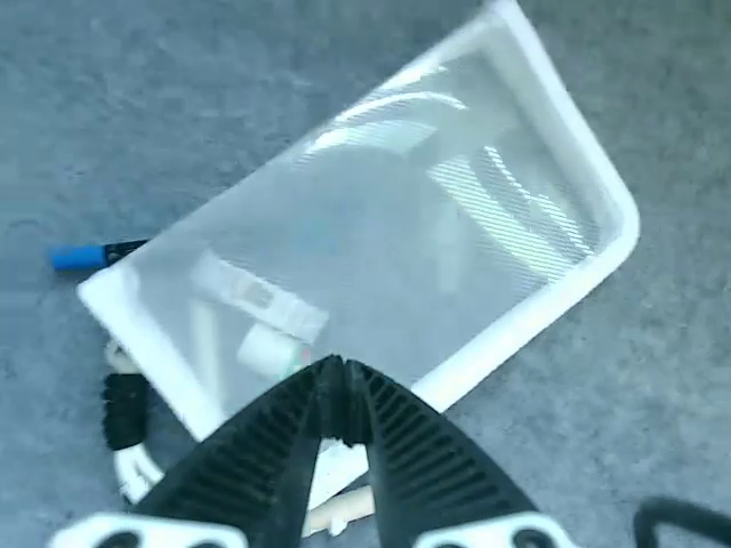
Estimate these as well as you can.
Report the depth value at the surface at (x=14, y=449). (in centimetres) 23.7 cm
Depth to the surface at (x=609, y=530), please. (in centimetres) 24.2 cm
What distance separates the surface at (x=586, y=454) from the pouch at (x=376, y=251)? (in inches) 5.4 in
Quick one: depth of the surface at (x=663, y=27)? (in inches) 9.8 in
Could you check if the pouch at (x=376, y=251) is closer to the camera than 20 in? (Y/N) Y
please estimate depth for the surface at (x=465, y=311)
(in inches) 9.6 in
